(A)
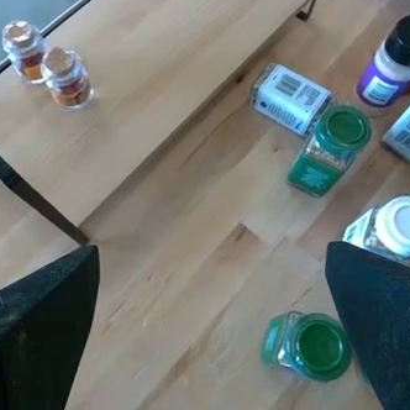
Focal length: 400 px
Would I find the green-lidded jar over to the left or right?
right
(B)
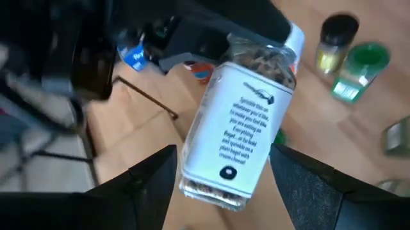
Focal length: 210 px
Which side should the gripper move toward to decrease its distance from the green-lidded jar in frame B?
right
